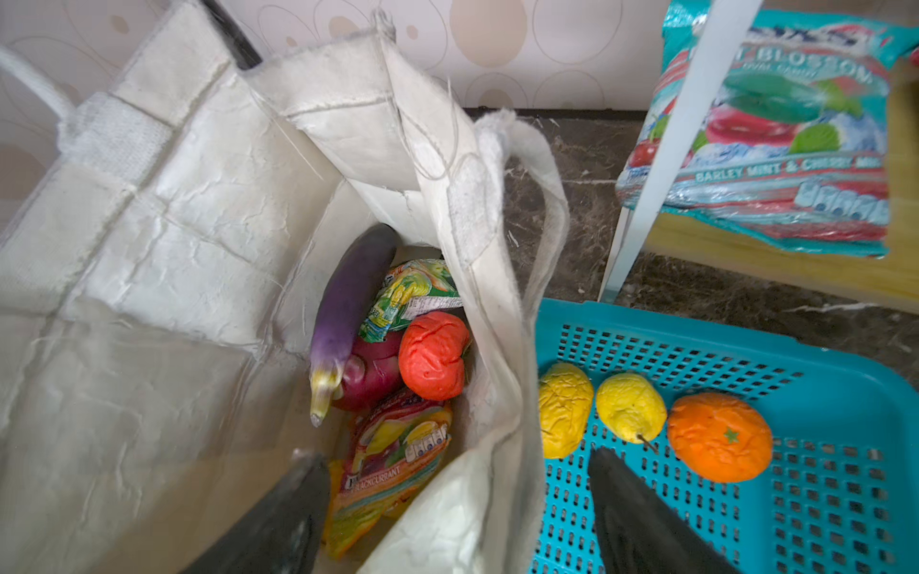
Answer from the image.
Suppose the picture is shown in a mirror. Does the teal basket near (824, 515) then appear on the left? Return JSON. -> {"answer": "yes"}
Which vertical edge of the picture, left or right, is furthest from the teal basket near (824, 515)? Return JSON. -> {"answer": "left"}
